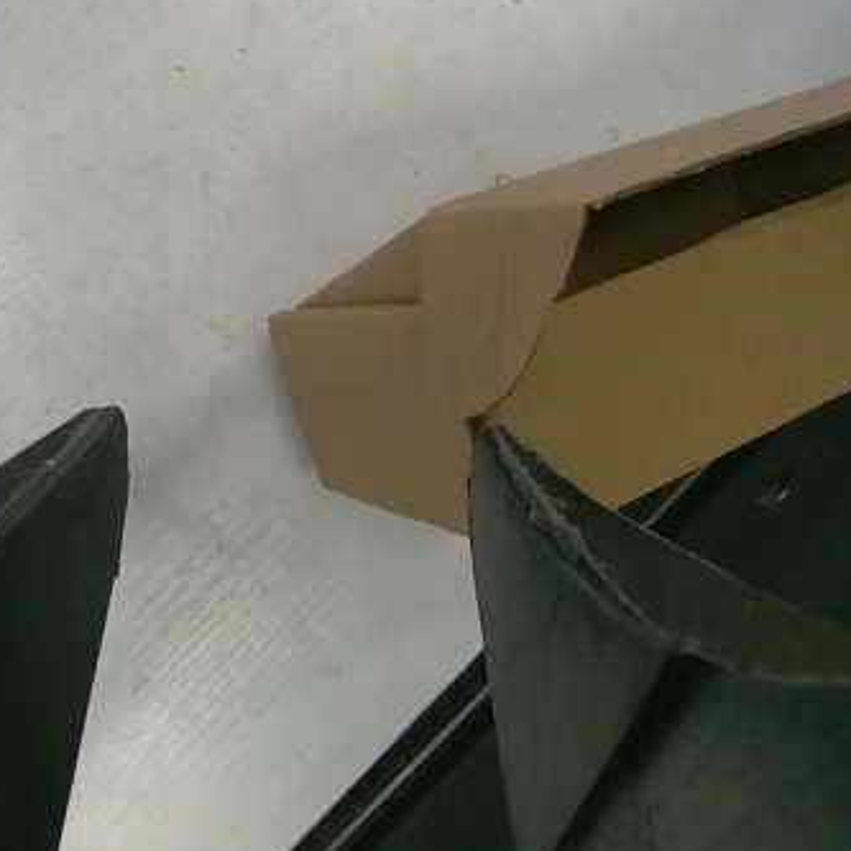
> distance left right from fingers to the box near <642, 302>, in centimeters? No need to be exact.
Should be 7 centimeters right.
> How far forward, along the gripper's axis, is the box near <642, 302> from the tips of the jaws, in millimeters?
The box near <642, 302>: 51 millimeters.
